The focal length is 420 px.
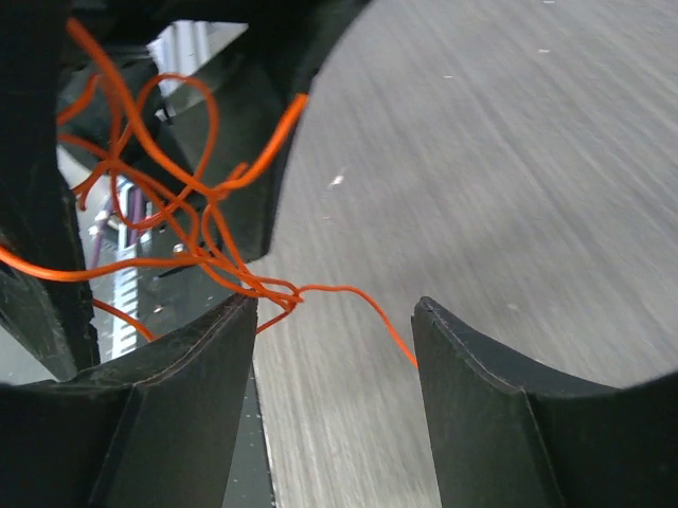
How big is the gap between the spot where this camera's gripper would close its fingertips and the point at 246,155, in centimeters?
6.5

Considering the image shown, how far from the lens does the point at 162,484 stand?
75 mm

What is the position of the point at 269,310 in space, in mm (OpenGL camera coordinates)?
(-52, -42, -307)

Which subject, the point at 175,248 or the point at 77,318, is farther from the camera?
the point at 175,248

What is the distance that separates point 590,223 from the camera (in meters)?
0.248

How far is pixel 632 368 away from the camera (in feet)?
0.684

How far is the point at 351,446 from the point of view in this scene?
244 mm

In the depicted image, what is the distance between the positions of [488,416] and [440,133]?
10.93 inches

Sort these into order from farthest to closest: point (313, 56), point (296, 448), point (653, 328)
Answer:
point (296, 448) → point (653, 328) → point (313, 56)

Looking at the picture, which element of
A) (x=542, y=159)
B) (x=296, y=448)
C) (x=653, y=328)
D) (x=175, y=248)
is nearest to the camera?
(x=653, y=328)

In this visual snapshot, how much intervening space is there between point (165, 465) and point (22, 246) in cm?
5.1

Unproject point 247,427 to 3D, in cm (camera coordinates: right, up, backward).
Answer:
(-6.2, -11.5, -27.3)

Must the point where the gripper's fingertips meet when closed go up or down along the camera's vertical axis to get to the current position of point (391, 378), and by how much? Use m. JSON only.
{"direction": "down", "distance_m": 0.058}

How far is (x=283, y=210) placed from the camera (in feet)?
1.134

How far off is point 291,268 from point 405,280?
0.294 ft

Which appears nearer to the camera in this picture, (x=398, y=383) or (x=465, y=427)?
(x=465, y=427)

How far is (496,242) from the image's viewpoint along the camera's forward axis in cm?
26.4

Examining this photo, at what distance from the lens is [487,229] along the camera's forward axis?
10.65 inches

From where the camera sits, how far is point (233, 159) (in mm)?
162

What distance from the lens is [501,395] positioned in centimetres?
6.9

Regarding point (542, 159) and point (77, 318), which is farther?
point (542, 159)

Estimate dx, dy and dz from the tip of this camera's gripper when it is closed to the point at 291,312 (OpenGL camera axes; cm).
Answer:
(-3.2, -2.5, -14.9)

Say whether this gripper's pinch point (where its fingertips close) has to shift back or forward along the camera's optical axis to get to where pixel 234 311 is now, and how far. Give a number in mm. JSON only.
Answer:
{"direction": "back", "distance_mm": 28}

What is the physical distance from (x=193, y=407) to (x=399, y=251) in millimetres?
216

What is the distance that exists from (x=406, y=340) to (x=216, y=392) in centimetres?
17.3

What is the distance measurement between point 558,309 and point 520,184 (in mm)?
88

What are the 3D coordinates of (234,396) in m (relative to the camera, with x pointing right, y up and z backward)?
(-0.031, -0.042, -0.121)
